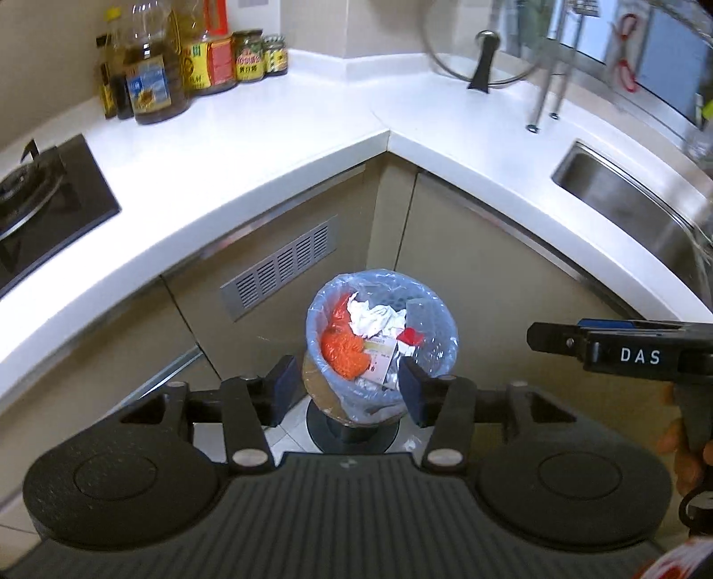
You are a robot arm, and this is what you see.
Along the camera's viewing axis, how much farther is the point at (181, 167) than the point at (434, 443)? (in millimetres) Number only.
321

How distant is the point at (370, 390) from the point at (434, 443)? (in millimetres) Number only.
412

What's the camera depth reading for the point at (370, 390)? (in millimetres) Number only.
460

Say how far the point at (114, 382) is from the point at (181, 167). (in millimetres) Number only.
304

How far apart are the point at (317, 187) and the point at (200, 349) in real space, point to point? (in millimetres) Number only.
304

